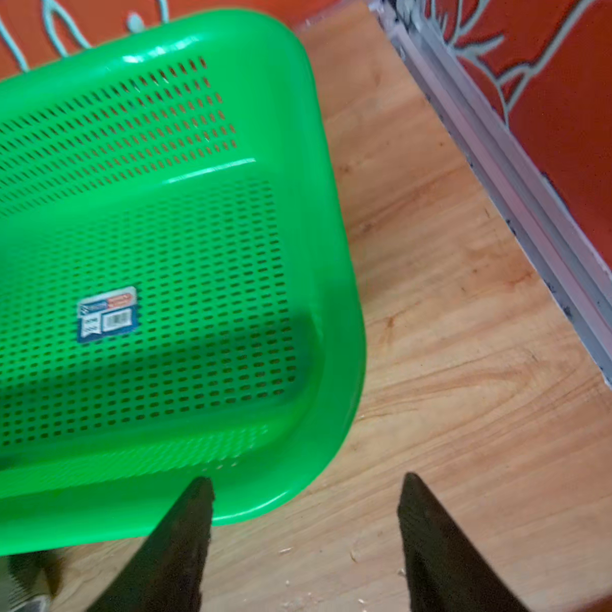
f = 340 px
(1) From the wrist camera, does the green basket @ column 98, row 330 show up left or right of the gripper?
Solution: left
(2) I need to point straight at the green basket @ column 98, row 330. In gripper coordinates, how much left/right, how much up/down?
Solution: 171mm left, then 57mm down
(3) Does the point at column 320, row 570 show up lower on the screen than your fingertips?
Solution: yes
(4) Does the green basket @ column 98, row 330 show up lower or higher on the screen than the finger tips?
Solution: higher
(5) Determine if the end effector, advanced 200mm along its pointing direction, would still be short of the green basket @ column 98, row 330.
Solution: no
